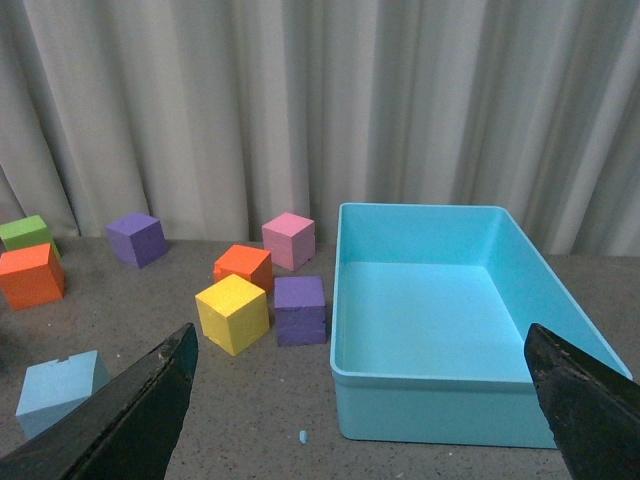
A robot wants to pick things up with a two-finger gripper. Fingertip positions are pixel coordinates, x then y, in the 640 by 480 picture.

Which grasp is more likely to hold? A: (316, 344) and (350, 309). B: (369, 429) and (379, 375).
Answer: B

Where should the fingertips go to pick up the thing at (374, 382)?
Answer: [[303, 365], [362, 335]]

